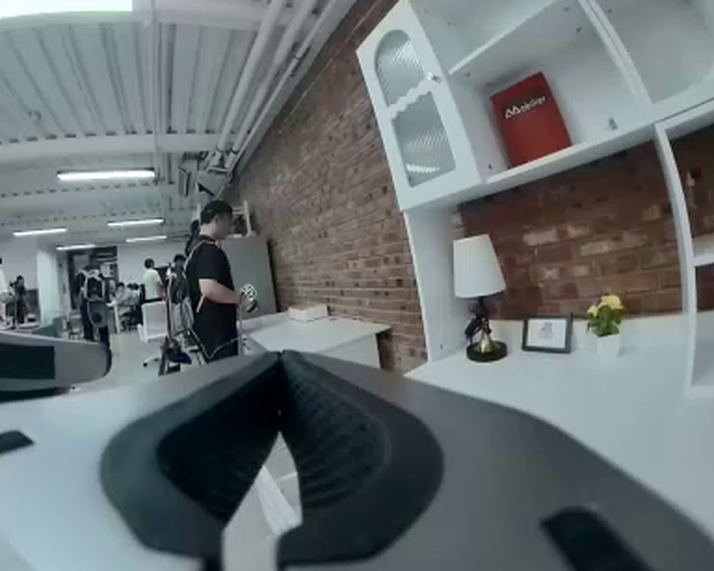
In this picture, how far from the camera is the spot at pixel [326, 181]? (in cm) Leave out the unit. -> 180
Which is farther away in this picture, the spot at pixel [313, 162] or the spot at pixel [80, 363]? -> spot at pixel [313, 162]
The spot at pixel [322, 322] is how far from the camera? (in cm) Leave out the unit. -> 193
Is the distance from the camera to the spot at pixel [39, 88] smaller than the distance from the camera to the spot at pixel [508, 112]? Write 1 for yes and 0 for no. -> 0
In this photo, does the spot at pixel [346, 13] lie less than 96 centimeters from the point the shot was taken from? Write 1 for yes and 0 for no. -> 0
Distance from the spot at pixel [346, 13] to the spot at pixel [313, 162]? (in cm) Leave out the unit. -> 103
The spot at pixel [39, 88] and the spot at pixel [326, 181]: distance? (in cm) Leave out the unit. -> 272
